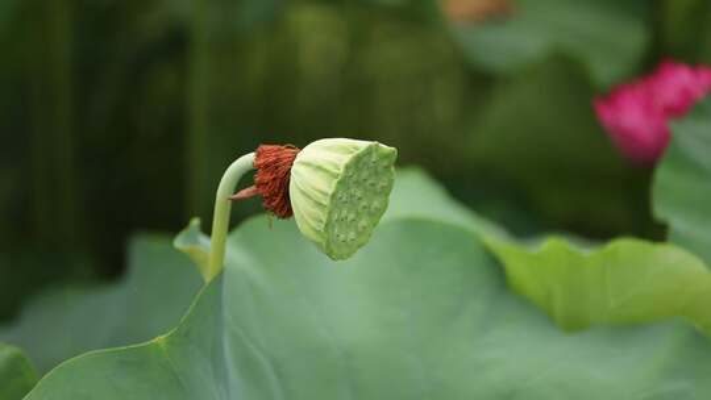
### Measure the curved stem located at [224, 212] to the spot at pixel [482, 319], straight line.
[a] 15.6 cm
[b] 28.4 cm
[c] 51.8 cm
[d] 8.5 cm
[b]

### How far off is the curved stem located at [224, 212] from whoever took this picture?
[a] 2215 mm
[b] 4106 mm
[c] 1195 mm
[c]

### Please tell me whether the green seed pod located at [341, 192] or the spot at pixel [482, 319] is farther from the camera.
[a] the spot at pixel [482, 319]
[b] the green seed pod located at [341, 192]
[a]

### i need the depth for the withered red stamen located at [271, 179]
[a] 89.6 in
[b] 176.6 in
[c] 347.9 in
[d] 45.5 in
[d]

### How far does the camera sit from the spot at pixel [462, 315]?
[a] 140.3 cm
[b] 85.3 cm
[a]

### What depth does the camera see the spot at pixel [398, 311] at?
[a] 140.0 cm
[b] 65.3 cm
[a]

